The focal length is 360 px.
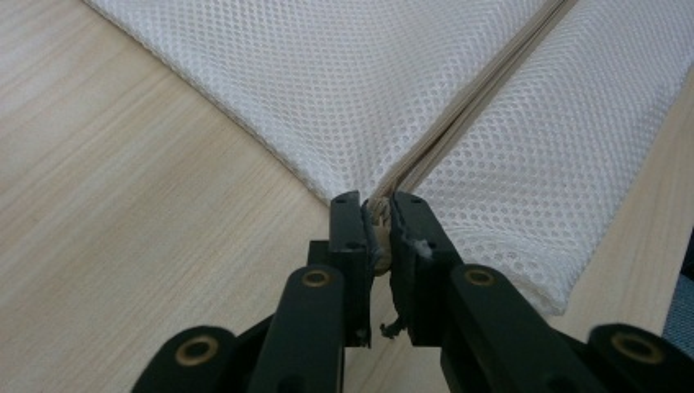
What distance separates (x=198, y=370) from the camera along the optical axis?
53 mm

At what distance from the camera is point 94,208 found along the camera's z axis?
13.3 cm

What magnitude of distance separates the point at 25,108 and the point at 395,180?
0.156 meters

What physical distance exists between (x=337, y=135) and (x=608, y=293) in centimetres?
12.6

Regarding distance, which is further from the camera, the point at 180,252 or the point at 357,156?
the point at 357,156

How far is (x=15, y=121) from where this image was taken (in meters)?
0.144

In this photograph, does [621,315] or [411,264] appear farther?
[621,315]

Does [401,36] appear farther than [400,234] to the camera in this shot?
Yes

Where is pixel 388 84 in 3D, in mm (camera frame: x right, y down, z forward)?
(20, -54, 171)

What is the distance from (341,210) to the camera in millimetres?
97

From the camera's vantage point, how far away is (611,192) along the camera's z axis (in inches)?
6.04

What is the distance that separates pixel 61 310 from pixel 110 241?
0.026 metres

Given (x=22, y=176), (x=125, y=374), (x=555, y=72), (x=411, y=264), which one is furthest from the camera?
(x=555, y=72)

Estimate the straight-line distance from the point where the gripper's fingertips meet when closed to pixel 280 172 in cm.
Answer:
5.2

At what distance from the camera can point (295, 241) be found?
0.443ft

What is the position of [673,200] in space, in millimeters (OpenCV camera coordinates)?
(143, 2, 155)

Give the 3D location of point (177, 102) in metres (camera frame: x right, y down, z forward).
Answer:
(-0.074, -0.041, 0.155)

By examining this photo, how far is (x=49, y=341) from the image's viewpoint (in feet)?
0.376

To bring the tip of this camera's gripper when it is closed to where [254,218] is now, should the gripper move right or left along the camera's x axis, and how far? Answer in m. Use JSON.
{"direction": "left", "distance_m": 0.045}

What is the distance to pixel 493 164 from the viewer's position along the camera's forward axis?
145 mm

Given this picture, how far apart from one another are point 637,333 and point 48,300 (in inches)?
6.36

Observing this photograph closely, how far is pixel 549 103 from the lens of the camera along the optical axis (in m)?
0.166

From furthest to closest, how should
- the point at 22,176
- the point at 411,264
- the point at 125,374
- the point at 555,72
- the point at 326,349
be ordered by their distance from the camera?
the point at 555,72
the point at 22,176
the point at 125,374
the point at 411,264
the point at 326,349

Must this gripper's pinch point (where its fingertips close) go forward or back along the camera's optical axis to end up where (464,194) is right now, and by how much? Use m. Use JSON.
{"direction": "forward", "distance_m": 0.026}

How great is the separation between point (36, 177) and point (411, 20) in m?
0.187

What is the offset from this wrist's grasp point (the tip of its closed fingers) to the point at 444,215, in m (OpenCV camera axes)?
(0.028, 0.000, 0.024)

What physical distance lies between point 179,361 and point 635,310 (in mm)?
158
